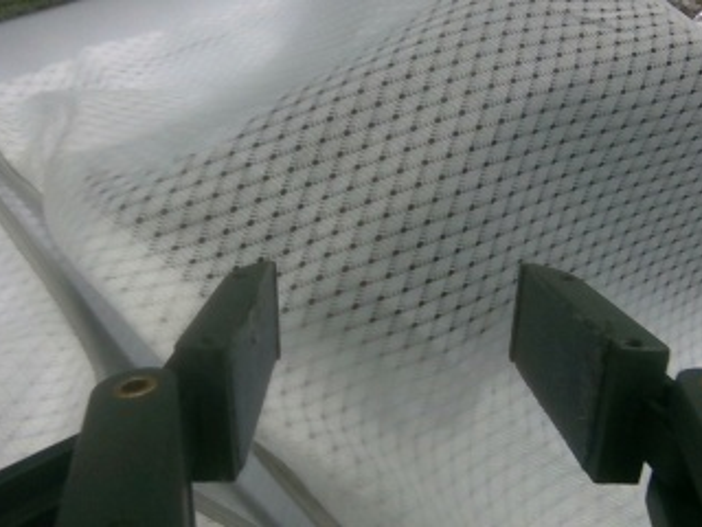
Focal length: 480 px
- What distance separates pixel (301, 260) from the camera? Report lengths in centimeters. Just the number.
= 12.2
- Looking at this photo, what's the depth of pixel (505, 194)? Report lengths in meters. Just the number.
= 0.132
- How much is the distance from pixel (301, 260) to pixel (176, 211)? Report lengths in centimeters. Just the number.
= 3.6
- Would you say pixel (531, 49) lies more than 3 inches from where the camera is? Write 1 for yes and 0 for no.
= 1
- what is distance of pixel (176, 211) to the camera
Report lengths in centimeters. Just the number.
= 12.6
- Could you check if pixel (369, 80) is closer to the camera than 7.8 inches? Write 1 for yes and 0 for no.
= 1
